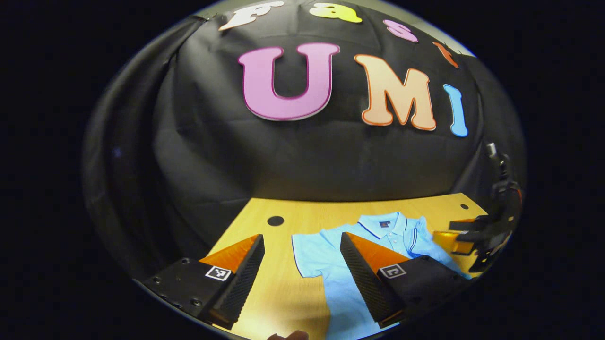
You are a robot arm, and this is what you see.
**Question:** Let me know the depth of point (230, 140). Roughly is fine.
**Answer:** ~0.44 metres

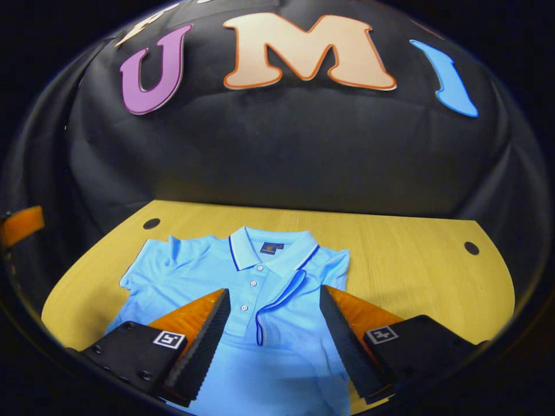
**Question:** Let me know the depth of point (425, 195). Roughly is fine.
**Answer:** ~0.36 metres

